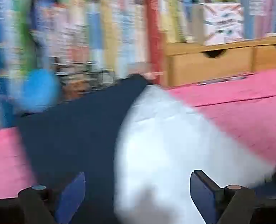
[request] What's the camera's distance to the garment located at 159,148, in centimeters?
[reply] 27.2 cm
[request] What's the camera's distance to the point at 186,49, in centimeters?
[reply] 53.1 cm
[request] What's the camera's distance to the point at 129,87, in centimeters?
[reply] 36.5 cm
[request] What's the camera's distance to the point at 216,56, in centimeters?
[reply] 55.7 cm
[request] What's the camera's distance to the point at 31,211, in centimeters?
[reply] 7.9 cm
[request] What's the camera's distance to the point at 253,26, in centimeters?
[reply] 58.4 cm
